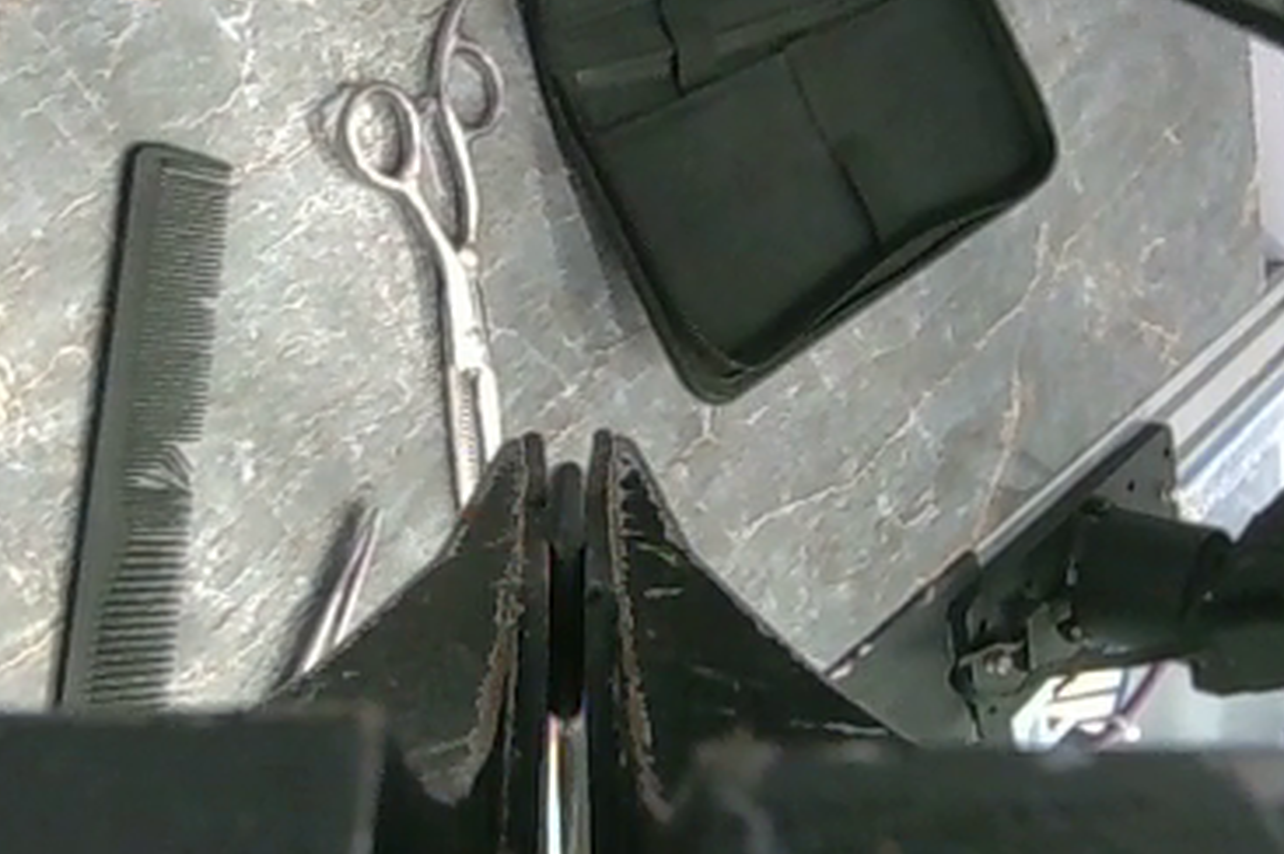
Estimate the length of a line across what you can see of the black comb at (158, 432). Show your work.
True span ≈ 2.5 cm
Opposite edges: (95, 423), (199, 438)
Apparent span = √((199 - 95)² + (438 - 423)²) = 105 px
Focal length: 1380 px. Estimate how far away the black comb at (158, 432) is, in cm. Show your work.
Depth = focal length × true span / apparent span = 1380 × 2.5 / 105 = 32.9 cm
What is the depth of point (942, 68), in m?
0.511
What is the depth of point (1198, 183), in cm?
72.0
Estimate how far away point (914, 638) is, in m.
0.557
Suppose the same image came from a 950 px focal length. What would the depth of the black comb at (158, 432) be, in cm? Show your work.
Depth = focal length × true span / apparent span = 950 × 2.5 / 105 = 22.6 cm
